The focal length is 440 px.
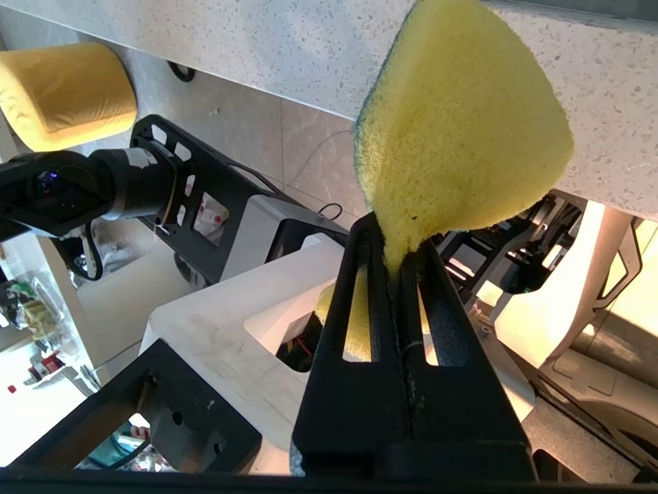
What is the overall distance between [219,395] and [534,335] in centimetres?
101.5

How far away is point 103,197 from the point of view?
51.3 cm

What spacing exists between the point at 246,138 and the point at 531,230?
121.3 cm

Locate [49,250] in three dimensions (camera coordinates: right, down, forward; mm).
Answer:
(-786, 9, 1263)

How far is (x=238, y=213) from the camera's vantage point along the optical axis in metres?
0.539

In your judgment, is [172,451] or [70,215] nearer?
[172,451]

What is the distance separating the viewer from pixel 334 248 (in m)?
0.465

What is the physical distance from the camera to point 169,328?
288 millimetres

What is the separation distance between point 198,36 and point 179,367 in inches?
12.97

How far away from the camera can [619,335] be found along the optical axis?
1179 millimetres

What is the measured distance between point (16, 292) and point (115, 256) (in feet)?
6.497

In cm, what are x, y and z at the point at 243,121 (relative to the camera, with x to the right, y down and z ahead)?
(-34.4, -50.4, 179.5)

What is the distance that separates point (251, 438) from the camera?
0.244 m

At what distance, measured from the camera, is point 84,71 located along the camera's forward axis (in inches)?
78.48

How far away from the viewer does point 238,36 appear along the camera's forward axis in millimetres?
406

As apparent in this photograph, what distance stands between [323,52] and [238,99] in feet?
4.968

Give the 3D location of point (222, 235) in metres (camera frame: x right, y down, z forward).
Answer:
(-0.134, -0.014, 0.561)

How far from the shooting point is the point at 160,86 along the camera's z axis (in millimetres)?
2054

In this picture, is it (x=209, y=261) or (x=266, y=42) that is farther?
(x=209, y=261)

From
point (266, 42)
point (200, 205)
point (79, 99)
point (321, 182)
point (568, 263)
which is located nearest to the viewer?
point (266, 42)

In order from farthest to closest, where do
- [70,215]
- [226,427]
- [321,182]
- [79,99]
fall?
[79,99] > [321,182] > [70,215] > [226,427]

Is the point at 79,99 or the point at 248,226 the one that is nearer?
the point at 248,226

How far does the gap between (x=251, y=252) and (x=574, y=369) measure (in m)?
1.068
